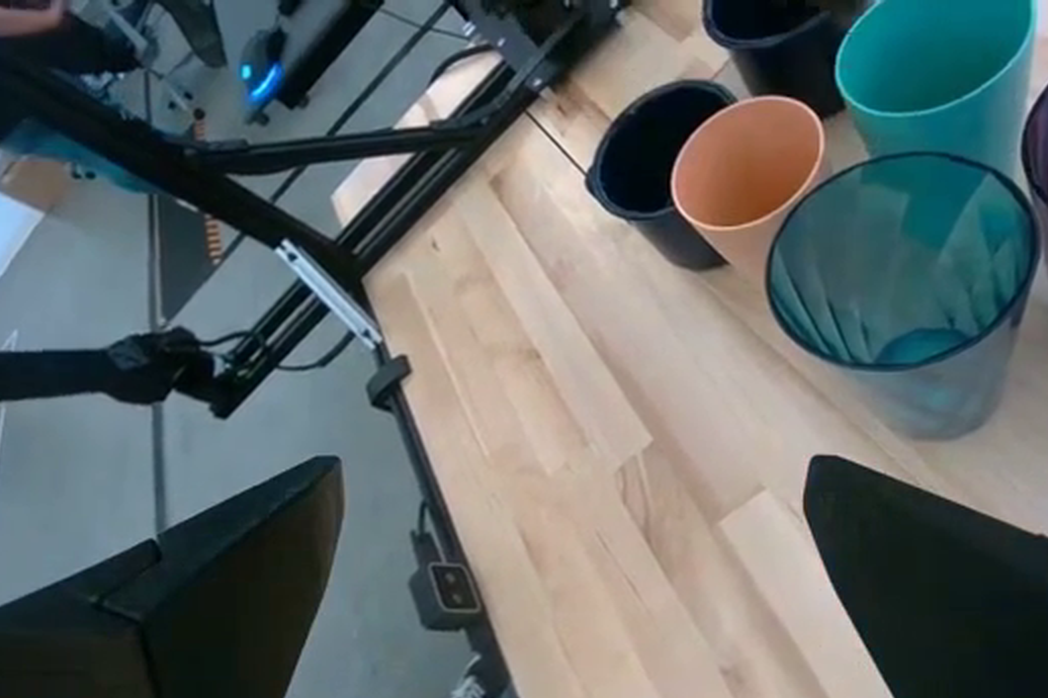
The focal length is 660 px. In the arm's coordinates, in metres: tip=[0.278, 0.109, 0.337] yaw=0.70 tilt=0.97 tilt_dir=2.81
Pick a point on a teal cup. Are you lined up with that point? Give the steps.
Teal cup: at (933, 71)
Where the gripper would land if lowered vertically: (913, 610)
Offset right in the image ≈ 0.080 m
Offset up in the image ≈ 0.253 m
Image right, in the arm's axes = (cos(yaw), sin(yaw)) = (cos(0.70), sin(0.70)) = (0.765, 0.644)
Image up, in the arm's axes = (-sin(yaw), cos(yaw)) = (-0.644, 0.765)
Move = offset right * image right + offset up * image up = 0.080 * (0.765, 0.644) + 0.253 * (-0.644, 0.765) = (-0.102, 0.245) m
New position = tip + move = (0.278, 0.109) + (-0.102, 0.245) = (0.176, 0.354) m
Length of the move = sqrt((-0.102)^2 + 0.245^2) = 0.265 m
Lined up (within 0.02 m)? 0.265 >= 0.02, so no
